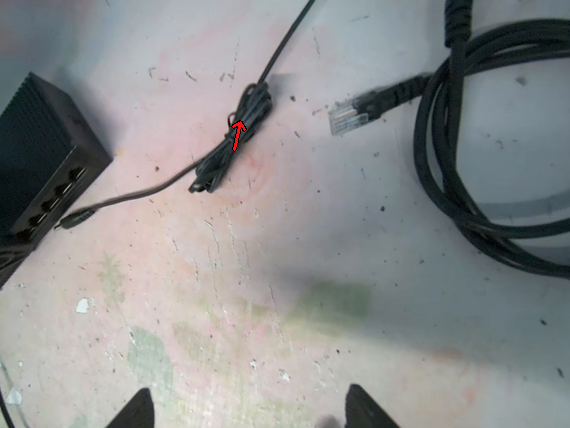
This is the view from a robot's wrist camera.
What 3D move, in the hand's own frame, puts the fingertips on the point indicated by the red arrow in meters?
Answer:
left by 0.001, then up by 0.079, then forward by 0.092
